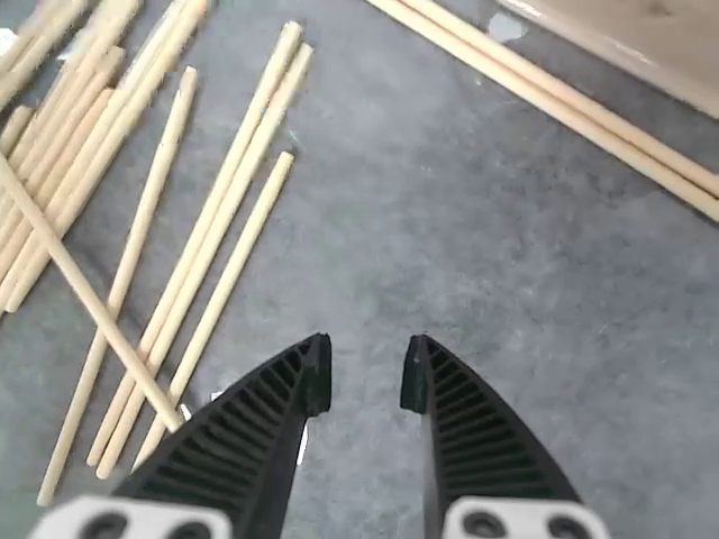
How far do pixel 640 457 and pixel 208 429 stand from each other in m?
0.16

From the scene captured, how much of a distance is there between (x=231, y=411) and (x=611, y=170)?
0.498 feet

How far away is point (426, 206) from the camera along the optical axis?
7.49 inches

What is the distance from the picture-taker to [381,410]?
19.9cm

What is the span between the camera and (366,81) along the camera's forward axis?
7.46 inches

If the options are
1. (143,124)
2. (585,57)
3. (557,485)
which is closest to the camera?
(557,485)

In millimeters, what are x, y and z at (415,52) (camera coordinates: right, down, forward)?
(22, -77, 186)

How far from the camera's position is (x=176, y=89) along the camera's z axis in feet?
0.65

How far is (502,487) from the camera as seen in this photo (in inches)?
3.25

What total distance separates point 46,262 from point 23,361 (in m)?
0.05

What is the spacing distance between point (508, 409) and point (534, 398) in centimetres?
9.6

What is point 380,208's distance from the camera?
0.632 feet

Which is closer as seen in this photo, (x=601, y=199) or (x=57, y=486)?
(x=601, y=199)

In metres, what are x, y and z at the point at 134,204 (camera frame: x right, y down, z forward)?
(-0.089, -0.024, 0.207)

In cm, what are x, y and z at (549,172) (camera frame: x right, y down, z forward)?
(7.0, -3.3, 18.3)

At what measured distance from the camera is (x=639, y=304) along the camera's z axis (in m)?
0.18

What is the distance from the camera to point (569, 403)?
0.19 meters

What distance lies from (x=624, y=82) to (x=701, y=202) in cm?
4.9

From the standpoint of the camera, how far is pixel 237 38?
0.20 metres

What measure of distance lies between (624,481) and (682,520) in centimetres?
2.5

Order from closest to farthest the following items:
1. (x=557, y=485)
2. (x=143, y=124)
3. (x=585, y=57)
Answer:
(x=557, y=485)
(x=585, y=57)
(x=143, y=124)

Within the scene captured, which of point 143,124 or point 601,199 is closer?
point 601,199

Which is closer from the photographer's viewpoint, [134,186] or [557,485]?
[557,485]
